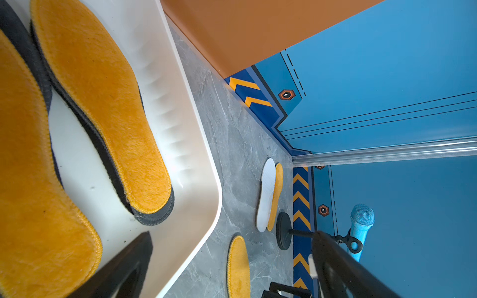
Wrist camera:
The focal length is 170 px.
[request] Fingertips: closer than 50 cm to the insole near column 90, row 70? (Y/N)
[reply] Y
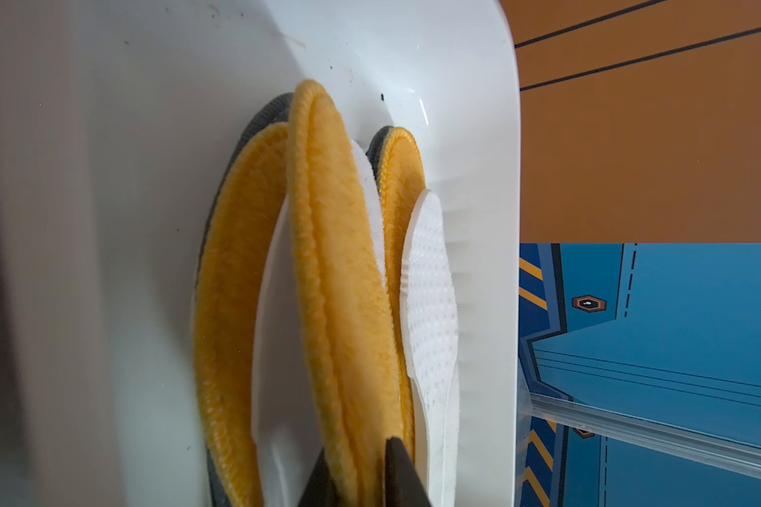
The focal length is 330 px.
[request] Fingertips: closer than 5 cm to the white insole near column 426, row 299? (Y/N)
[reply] N
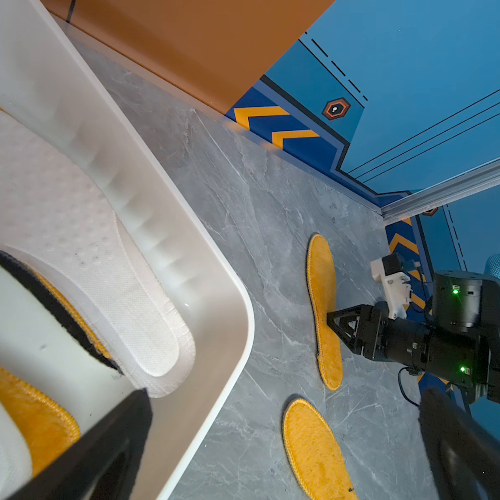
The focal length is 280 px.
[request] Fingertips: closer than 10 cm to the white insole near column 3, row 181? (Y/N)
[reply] N
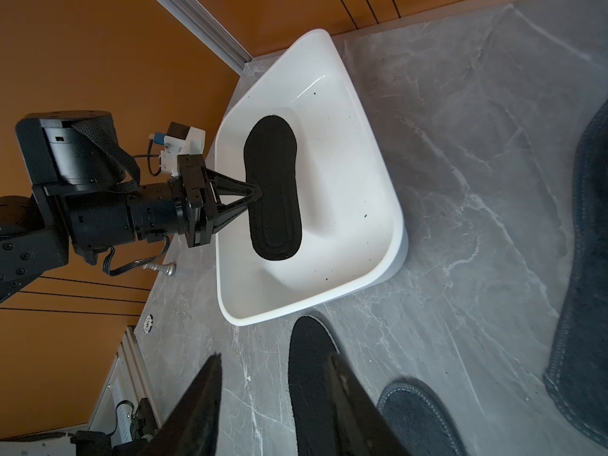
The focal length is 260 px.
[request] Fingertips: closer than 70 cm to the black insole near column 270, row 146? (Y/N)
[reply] Y
